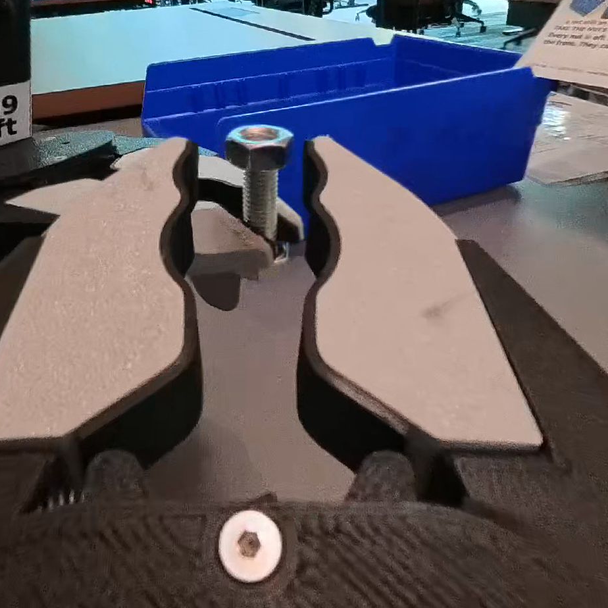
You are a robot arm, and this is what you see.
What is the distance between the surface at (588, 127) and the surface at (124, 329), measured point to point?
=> about 626mm
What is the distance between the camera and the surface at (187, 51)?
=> about 814mm
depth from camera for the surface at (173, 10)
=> about 1420mm
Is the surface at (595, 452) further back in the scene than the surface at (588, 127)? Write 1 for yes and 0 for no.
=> 0
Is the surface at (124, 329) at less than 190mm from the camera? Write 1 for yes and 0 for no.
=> 1
